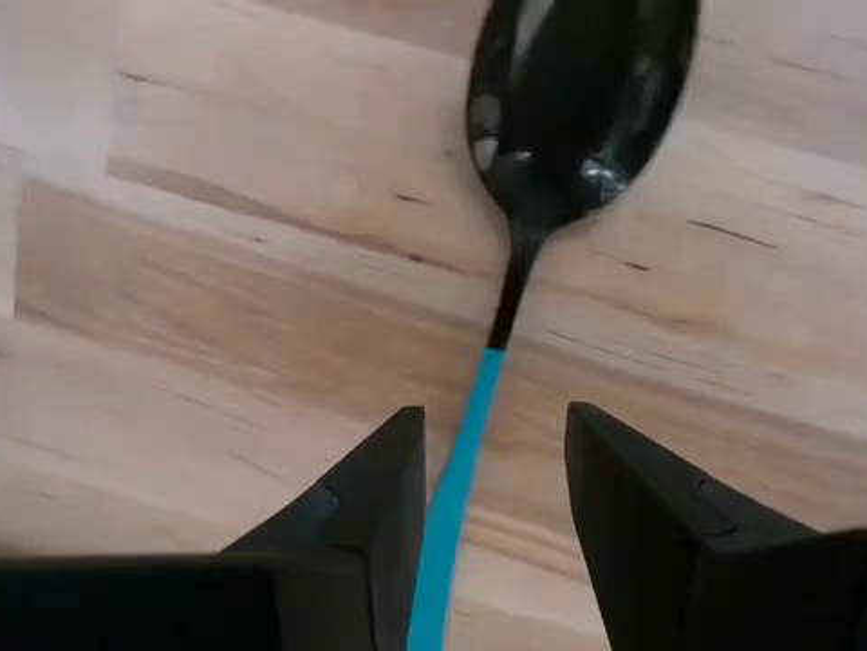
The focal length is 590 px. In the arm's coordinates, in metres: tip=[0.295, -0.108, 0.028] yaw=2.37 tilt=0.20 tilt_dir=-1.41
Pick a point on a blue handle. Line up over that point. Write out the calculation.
Blue handle: pixel (470, 434)
Going straight down, the gripper lands at: (502, 369)
Error right in the image ≈ -0.008 m
Error up in the image ≈ -0.018 m
Image right, in the arm's axes = (cos(yaw), sin(yaw)) = (cos(2.37), sin(2.37)) = (-0.717, 0.697)
Image up, in the arm's axes = (-sin(yaw), cos(yaw)) = (-0.697, -0.717)
Move = error right * image right + error up * image up = -0.008 * (-0.717, 0.697) + (-0.018) * (-0.697, -0.717) = (0.018, 0.007) m
New position = tip + move = (0.295, -0.108) + (0.018, 0.007) = (0.313, -0.101) m
Length of the move = sqrt(0.018^2 + 0.007^2) = 0.019 m
Lined up to begin with (within 0.02 m)? 0.019 < 0.02, so yes
